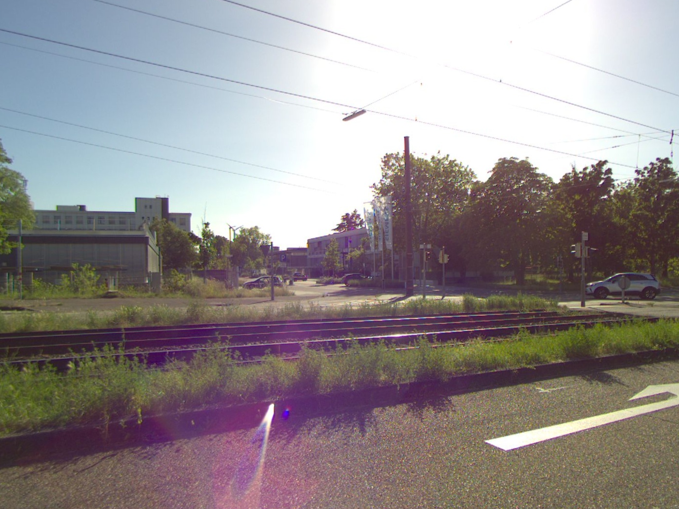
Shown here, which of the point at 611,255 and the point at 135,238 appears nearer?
the point at 135,238

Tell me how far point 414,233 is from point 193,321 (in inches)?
1874

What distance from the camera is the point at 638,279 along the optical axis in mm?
29809

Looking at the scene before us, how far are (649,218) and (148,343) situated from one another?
55.7 metres

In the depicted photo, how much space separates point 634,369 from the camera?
7.14 meters

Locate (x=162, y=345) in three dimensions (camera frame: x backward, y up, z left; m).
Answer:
(-8.58, -1.57, 3.18)

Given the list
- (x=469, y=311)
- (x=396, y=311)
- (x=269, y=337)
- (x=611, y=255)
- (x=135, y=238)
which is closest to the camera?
(x=269, y=337)

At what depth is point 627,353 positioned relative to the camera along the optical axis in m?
8.03

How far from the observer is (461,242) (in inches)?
1970

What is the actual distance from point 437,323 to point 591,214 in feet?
125

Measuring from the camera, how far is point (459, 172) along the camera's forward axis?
61092 mm

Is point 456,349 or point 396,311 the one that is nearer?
point 456,349

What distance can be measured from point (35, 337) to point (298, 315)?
6.28m

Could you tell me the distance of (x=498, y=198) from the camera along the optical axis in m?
46.8

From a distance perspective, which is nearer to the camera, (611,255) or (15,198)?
(611,255)

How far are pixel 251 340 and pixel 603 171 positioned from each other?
4721cm

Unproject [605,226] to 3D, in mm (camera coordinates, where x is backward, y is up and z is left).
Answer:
(-45457, 2475, -25077)

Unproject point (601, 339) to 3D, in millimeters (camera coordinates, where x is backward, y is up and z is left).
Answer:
(-8241, -1401, -4492)

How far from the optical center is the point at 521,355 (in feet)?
22.9

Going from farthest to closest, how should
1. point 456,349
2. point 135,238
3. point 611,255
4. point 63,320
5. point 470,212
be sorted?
point 611,255 > point 470,212 > point 135,238 > point 63,320 > point 456,349

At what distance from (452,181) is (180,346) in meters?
58.1

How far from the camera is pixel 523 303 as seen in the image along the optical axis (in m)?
18.7

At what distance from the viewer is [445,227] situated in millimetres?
60524
